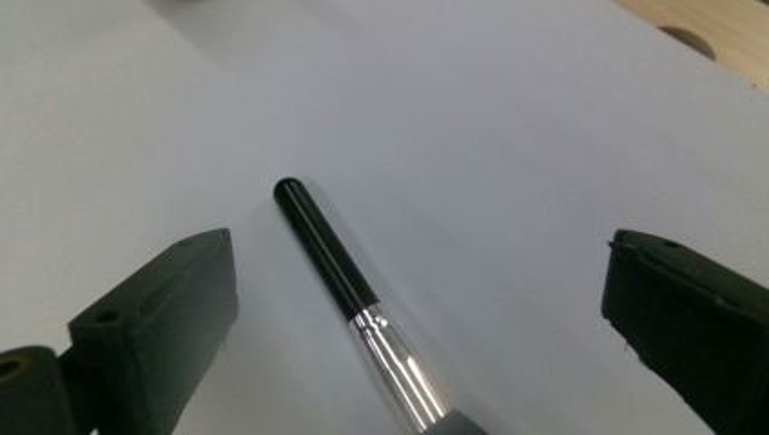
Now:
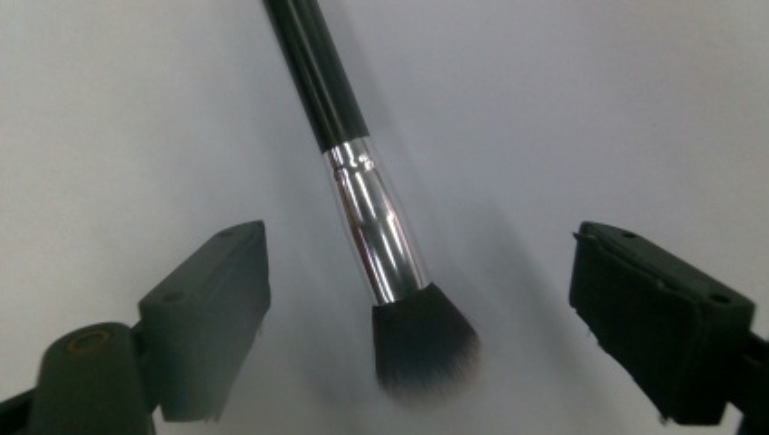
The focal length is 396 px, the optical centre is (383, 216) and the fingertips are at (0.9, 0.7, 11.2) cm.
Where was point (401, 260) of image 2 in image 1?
[427, 396]
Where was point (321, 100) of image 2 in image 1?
[341, 283]
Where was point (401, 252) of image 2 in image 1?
[425, 390]
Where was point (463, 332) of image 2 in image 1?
out of view
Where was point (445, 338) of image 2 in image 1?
out of view
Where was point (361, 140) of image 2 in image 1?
[375, 306]
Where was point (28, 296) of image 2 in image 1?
out of view
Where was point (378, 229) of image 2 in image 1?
[402, 373]
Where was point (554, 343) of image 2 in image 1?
out of view
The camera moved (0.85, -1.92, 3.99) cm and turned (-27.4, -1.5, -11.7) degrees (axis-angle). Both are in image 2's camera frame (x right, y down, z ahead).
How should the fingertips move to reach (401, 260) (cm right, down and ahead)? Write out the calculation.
Same point in image 1: (427, 396)
Lens distortion: small
With the camera's turn undone = (427, 396) rotated by (27.4, 1.5, 11.7) degrees = (417, 203)
Disparity in y = 203 − 260 = -57 px
Pixels from centre = 203 − 216 = -13 px
Depth = (focal length × move down − pixels from centre × move ahead) / disparity = (396 × (-1.92) − (-13) × 3.99) / (-57) = (-760.32 − (-51.87)) / (-57) = -708.45 / (-57) = 12.4 cm
Right of the camera = (x − centre x) × depth / focal length = (401 − 383) × 12.4 / 396 = 0.6 cm
Down from the camera = (y − centre y) × depth / focal length = (260 − 216) × 12.4 / 396 = 1.4 cm
Offset = (right, down, depth) − fingertips = (0.6, 1.4, 12.4) − (0.9, 0.7, 11.2) = (-0.3, 0.7, 1.2) cm
Is that point where the fingertips would close? maybe
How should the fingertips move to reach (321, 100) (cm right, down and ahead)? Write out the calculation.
Same point in image 1: (341, 283)
Lens distortion: small
With the camera's turn undone = (341, 283) rotated by (27.4, 1.5, 11.7) degrees = (357, 81)
Disparity in x = 357 − 321 = 36 px
Pixels from centre = 357 − 383 = -26 px
Depth = (focal length × move right − pixels from centre × move ahead) / disparity = (396 × 0.85 − (-26) × 3.99) / 36 = (336.6 − (-103.74)) / 36 = 440.34 / 36 = 12.2 cm
Right of the camera = (x − centre x) × depth / focal length = (321 − 383) × 12.2 / 396 = -1.9 cm
Down from the camera = (y − centre y) × depth / focal length = (100 − 216) × 12.2 / 396 = -3.6 cm
Offset = (right, down, depth) − fingertips = (-1.9, -3.6, 12.2) − (0.9, 0.7, 11.2) = (-2.8, -4.3, 1.0) cm
Is that point where the fingertips would close? no
